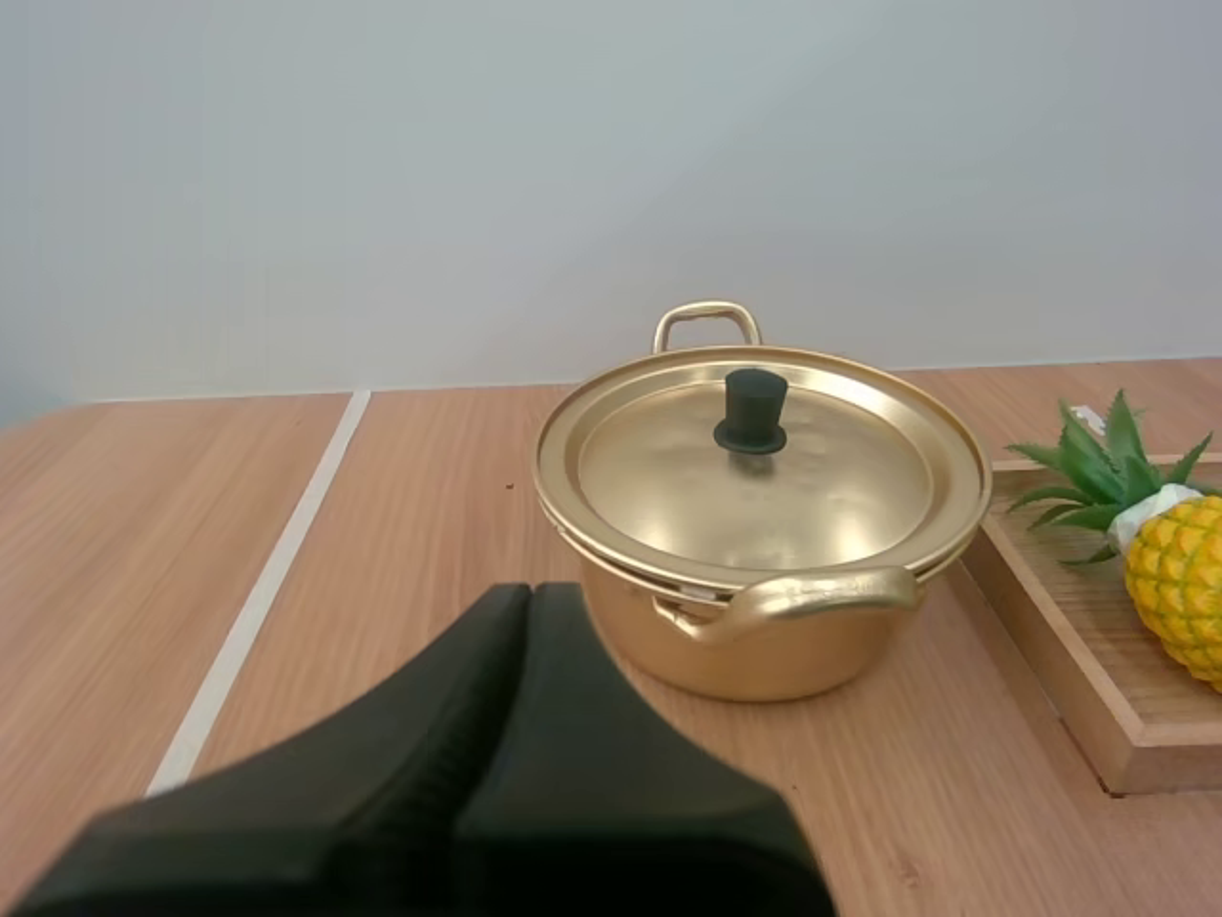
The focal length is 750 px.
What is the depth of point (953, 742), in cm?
25.7
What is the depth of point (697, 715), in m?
0.27
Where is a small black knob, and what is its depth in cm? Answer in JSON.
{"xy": [755, 409], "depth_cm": 26.8}
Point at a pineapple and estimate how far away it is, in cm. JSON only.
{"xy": [1184, 583], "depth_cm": 25.0}
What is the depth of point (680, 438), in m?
0.29
